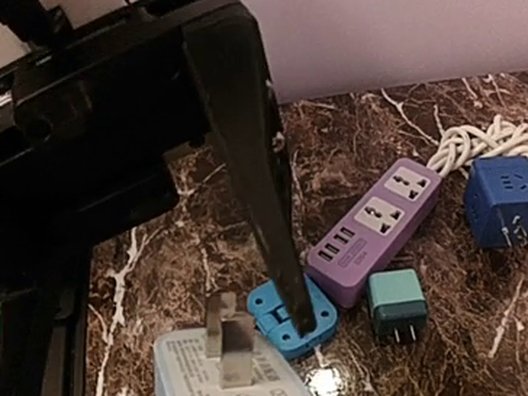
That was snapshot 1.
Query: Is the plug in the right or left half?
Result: right
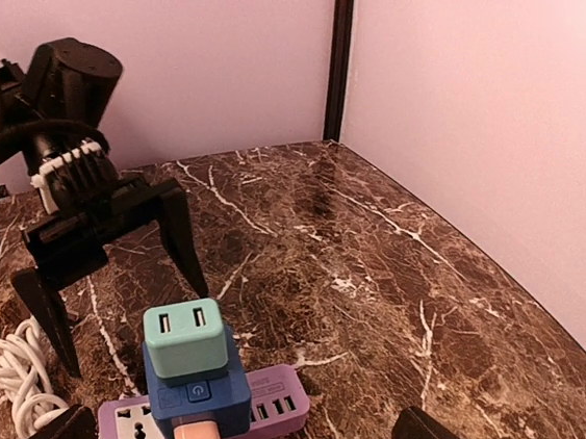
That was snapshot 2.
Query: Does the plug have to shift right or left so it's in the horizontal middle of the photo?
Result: right
